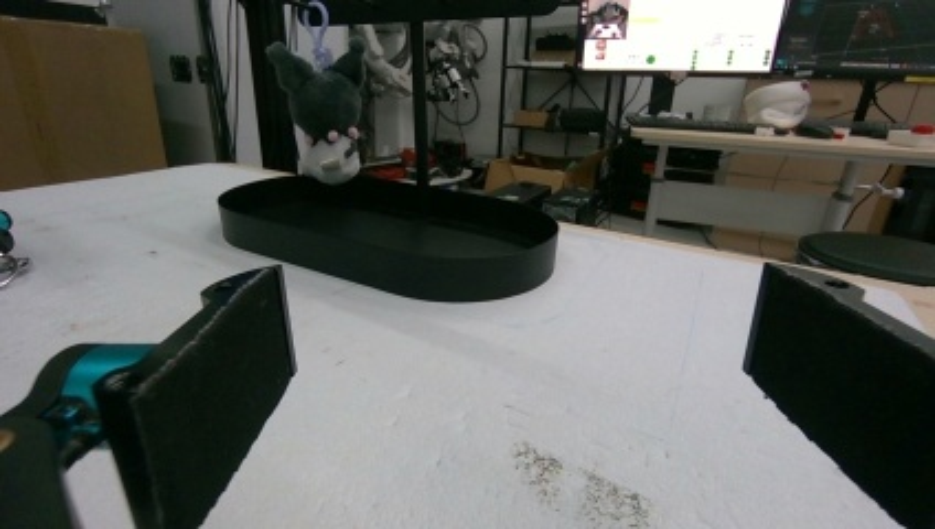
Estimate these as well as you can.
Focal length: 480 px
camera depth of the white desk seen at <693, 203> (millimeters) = 1729
